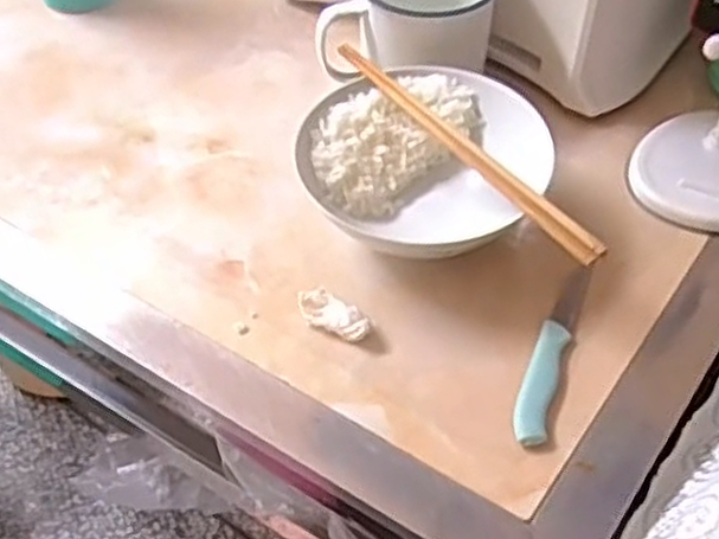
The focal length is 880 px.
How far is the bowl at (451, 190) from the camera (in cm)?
56.1
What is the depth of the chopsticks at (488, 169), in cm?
53.4
